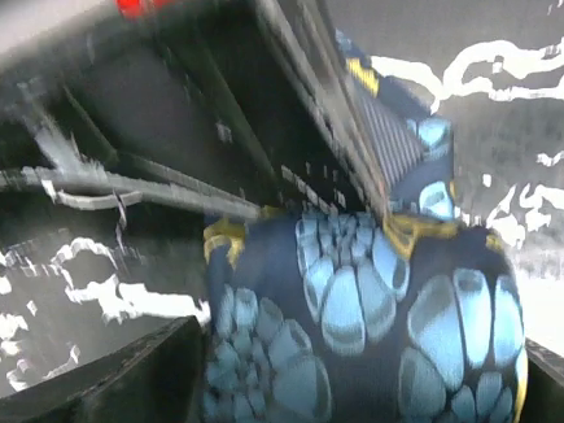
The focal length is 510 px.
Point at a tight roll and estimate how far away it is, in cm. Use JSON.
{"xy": [353, 343], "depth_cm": 10.4}
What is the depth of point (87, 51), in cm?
8.2
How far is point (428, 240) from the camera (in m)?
0.112
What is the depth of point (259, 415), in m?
0.109
